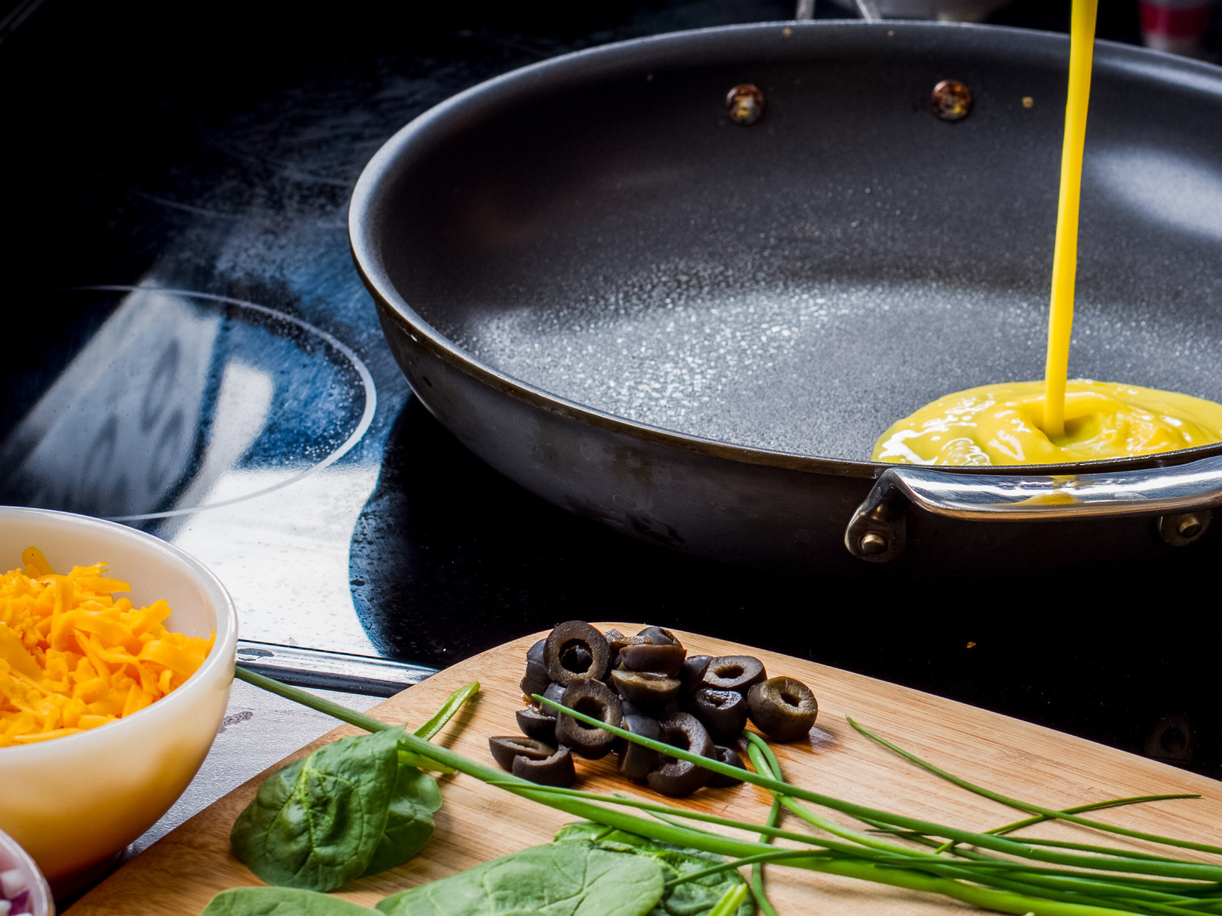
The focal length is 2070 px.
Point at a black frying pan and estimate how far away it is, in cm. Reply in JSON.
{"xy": [899, 285], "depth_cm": 64.5}
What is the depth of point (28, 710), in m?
0.389
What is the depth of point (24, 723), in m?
0.386
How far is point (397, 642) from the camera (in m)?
0.482
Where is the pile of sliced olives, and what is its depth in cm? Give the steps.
Pixel: (645, 707)
Endpoints: (517, 710), (816, 707)
Span in the image = sqrt((816 - 517)^2 + (710 - 707)^2) = 299 px
Physical span ≈ 6.3 cm
Distance from the camera = focal length * physical span / span in the image = 2070 * 6.3 / 299 = 43.6 cm
